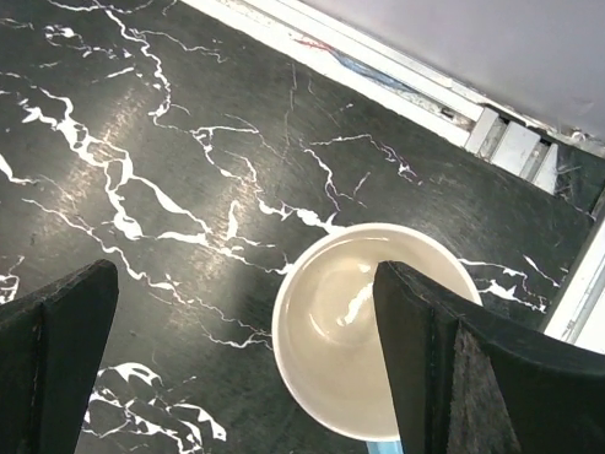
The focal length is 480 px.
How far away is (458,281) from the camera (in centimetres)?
19.1

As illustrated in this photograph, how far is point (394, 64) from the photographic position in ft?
1.06

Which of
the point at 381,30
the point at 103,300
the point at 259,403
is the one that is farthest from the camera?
the point at 381,30

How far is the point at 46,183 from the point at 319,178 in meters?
0.17

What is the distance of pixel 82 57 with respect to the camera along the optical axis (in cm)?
29.5

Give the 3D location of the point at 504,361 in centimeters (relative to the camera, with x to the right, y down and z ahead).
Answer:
(3.0, 2.0, 7.4)

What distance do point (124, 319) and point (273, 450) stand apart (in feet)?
0.39

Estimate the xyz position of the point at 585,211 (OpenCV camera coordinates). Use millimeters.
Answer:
(177, -10, 311)

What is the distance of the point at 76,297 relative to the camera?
0.369ft

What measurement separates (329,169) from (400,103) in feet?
0.21

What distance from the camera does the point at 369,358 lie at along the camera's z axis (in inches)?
9.78

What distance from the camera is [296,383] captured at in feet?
0.61

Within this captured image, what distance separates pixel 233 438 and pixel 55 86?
9.62 inches

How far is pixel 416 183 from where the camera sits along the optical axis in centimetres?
29.5

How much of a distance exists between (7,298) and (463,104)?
0.32 metres

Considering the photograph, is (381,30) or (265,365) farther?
(381,30)

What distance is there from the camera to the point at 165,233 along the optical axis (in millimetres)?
291

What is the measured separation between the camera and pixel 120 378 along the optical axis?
286 millimetres

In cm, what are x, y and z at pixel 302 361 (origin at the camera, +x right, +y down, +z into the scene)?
(0.0, 5.4, 19.7)

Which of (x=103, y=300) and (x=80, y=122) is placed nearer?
(x=103, y=300)

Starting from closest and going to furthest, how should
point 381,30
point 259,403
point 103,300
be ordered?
1. point 103,300
2. point 259,403
3. point 381,30

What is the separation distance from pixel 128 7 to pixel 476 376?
12.00 inches
